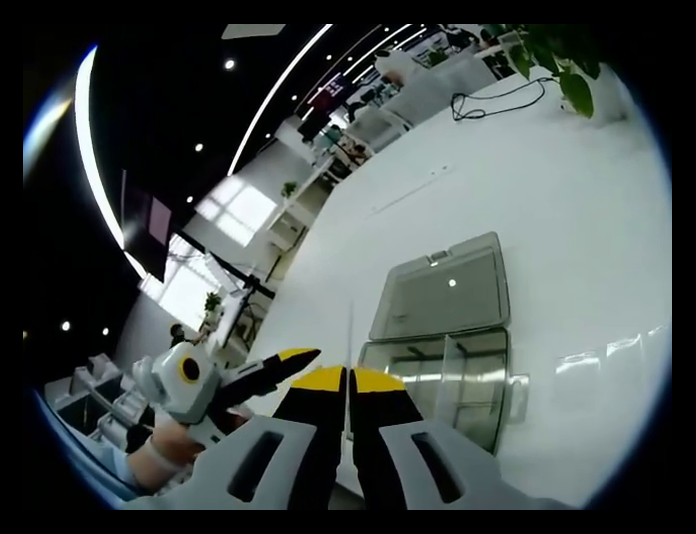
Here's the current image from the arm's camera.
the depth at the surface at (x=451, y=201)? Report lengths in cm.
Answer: It's about 33.8 centimeters away.
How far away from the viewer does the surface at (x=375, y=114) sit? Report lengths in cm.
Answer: Roughly 157.7 centimeters.
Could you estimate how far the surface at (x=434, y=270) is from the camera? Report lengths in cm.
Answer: Somewhere near 25.3 centimeters.
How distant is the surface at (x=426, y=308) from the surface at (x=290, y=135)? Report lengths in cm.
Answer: It comes to 611.0 centimeters.
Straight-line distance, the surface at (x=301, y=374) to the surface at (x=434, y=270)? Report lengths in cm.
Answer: Roughly 31.2 centimeters in a straight line.
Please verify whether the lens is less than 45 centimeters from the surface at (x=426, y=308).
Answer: yes
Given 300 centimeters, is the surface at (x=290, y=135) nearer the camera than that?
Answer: no
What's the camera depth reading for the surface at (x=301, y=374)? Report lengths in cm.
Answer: 38.0 centimeters, roughly.
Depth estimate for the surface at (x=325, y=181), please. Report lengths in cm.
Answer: The camera is 408.1 centimeters from the surface at (x=325, y=181).
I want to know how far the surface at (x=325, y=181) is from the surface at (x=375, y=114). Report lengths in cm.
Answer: About 263.7 centimeters, straight-line.
